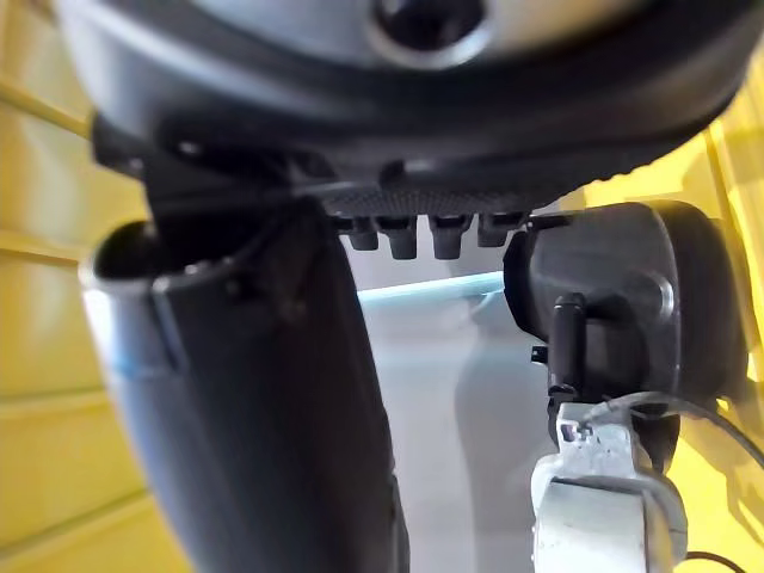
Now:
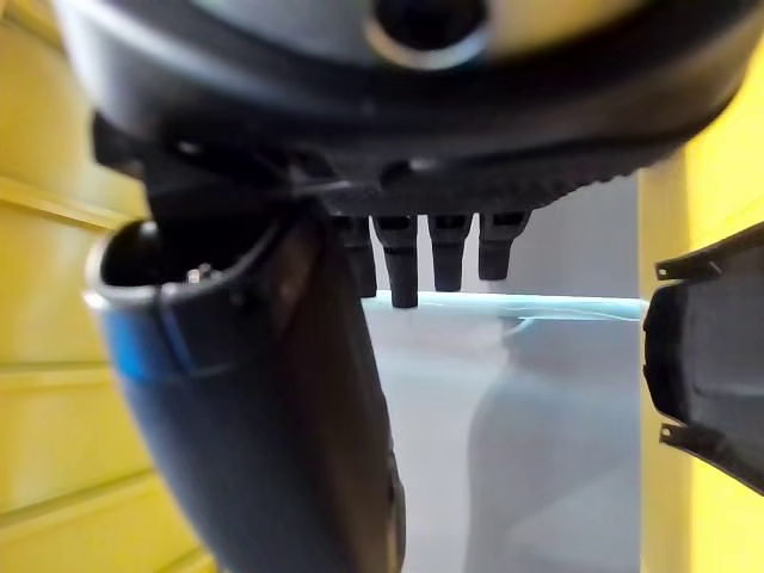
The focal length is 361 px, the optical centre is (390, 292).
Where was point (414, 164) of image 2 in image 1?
on the gripper
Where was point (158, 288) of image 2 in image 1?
on the gripper
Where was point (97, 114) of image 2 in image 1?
on the gripper
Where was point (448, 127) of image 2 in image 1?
on the gripper
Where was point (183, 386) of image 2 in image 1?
on the gripper
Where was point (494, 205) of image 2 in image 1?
on the gripper
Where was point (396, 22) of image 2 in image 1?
on the gripper
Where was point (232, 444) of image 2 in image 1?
on the gripper
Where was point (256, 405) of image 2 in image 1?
on the gripper
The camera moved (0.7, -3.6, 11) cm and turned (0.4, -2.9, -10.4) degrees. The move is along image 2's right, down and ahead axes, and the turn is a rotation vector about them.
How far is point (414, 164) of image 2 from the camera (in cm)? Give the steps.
In image 1: it moves with the camera, so can't triangulate
Depth by eye ≈ 7.3 cm
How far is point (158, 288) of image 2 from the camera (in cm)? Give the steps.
In image 1: it moves with the camera, so can't triangulate
Depth by eye ≈ 4.7 cm
